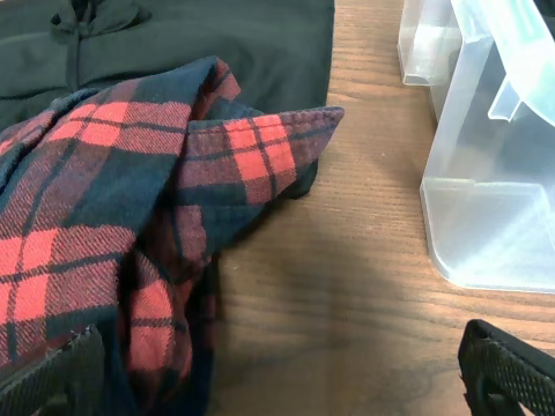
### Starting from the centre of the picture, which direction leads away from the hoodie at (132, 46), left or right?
right

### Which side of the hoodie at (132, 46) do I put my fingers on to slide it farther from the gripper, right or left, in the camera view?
right

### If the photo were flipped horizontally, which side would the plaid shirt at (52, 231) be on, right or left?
right

